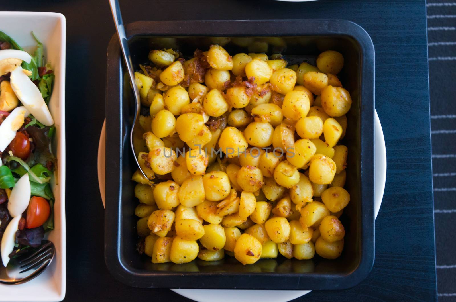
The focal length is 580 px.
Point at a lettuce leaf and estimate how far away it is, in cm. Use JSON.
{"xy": [30, 170], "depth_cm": 50.2}
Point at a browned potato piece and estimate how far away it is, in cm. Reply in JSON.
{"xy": [302, 191], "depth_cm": 47.6}
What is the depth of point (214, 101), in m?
0.48
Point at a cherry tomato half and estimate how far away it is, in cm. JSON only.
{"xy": [37, 212], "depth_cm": 49.4}
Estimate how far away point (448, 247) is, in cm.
65.8
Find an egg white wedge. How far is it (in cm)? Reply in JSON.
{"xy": [30, 96], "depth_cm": 50.4}
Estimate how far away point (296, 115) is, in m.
0.47
